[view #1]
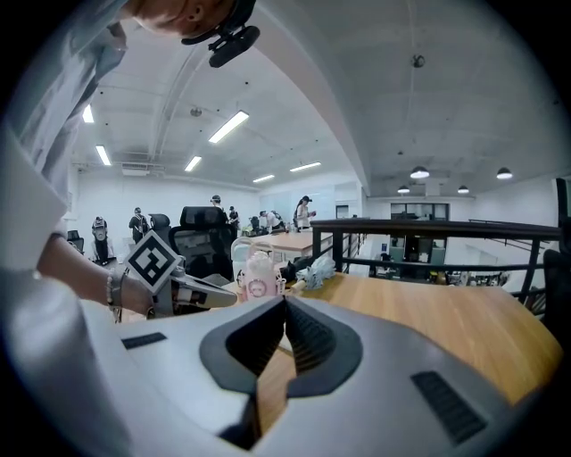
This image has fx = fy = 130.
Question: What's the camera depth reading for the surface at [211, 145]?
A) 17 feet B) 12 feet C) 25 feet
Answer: B

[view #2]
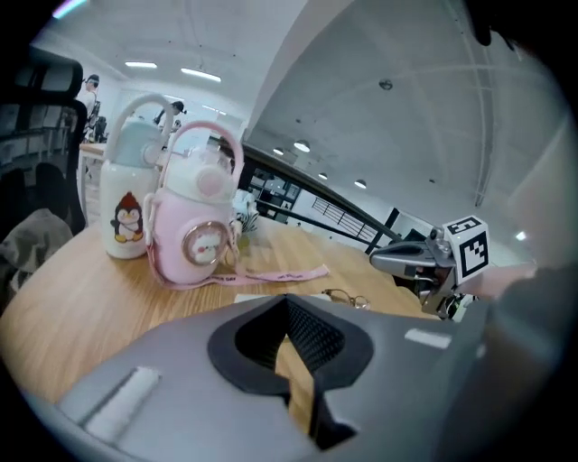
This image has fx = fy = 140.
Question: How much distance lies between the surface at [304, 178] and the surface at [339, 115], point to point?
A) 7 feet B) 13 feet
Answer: B

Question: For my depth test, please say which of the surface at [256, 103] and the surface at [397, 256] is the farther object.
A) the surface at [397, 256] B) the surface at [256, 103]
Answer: B

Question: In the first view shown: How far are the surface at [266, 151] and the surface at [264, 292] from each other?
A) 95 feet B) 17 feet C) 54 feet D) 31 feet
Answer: B

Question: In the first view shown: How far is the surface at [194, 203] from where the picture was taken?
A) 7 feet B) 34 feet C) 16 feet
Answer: C

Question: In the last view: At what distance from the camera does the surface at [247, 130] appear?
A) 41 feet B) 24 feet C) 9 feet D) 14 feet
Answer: D

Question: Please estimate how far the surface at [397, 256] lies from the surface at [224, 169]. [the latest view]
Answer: 1 foot

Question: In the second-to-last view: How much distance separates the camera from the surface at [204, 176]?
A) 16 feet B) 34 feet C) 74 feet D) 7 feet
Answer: A

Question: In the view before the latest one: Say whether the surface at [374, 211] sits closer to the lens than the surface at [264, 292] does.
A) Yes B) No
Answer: B

